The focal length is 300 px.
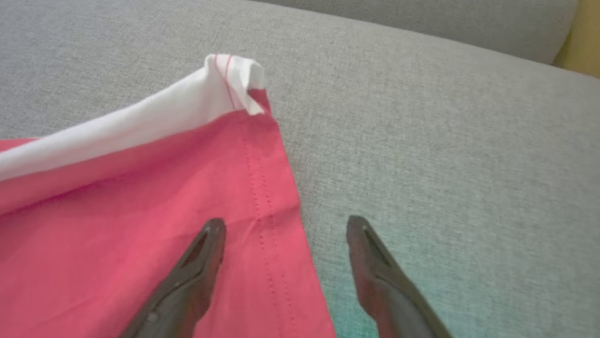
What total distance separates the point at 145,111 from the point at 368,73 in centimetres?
11.9

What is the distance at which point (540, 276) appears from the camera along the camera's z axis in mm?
124

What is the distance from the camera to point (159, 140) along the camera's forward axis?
0.12m

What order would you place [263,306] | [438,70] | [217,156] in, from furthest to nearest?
[438,70] → [217,156] → [263,306]

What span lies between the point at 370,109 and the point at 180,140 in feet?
0.31

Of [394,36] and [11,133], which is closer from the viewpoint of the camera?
[11,133]

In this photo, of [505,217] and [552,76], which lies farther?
[552,76]

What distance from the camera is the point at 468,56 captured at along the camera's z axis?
0.20 m

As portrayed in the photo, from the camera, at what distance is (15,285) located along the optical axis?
0.313ft

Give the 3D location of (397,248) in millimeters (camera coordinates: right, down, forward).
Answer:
(40, 32, 123)

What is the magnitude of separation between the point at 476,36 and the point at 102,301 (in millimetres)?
417

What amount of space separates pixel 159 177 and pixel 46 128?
0.218ft

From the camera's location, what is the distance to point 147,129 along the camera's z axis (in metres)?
0.12

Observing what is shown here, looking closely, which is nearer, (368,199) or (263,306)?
(263,306)

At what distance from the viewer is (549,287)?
0.12 metres

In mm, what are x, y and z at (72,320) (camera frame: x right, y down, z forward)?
(-78, 51, 92)

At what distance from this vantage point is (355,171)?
140mm

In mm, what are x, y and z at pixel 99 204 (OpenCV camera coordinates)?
(-81, 14, 116)

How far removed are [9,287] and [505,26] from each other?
0.46 m

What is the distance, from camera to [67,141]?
109 millimetres

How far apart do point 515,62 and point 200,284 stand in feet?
0.74

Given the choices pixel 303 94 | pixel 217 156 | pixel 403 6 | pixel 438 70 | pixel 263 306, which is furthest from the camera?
pixel 403 6

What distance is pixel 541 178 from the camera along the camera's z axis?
0.490ft
